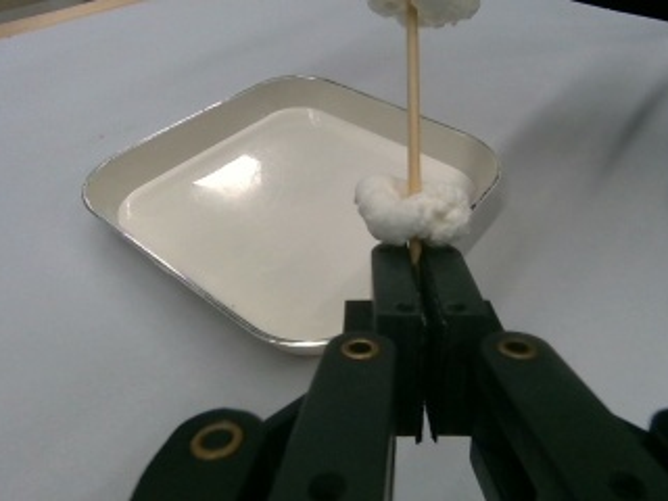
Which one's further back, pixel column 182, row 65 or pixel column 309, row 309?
pixel column 182, row 65
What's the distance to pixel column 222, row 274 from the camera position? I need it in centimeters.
approx. 18.9 centimetres
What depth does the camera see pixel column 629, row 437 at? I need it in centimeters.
approx. 5.0 centimetres
